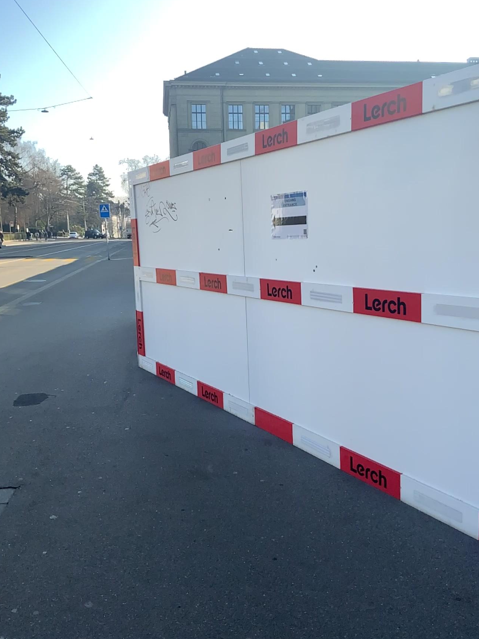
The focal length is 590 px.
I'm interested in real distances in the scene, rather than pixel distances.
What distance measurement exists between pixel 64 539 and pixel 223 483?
948 millimetres

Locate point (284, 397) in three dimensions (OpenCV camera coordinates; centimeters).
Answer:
(32, 54, 414)

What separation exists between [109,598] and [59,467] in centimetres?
153

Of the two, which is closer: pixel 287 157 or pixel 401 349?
pixel 401 349

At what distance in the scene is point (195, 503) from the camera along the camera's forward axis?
129 inches

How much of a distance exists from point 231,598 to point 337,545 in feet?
2.01

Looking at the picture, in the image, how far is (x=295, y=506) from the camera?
3.17m

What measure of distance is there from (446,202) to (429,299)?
0.47 m

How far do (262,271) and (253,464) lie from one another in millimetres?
1332

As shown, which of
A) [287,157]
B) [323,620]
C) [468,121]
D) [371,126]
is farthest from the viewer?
[287,157]

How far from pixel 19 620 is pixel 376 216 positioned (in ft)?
8.15

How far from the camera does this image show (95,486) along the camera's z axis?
3.53 meters

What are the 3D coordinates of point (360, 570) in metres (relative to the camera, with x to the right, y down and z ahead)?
(0.52, 1.09, 2.59)

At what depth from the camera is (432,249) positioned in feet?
9.31

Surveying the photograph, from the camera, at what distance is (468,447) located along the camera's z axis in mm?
2797

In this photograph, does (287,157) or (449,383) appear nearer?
(449,383)

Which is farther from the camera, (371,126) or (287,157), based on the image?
(287,157)

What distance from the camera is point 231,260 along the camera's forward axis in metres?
4.56

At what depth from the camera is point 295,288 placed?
12.7 ft

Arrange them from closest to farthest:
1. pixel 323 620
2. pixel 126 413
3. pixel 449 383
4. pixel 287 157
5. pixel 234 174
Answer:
pixel 323 620
pixel 449 383
pixel 287 157
pixel 234 174
pixel 126 413

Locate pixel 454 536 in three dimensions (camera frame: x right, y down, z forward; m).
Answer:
(1.01, 1.02, 2.79)

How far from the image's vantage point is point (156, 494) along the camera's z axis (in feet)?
11.1

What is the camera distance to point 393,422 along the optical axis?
10.6 ft
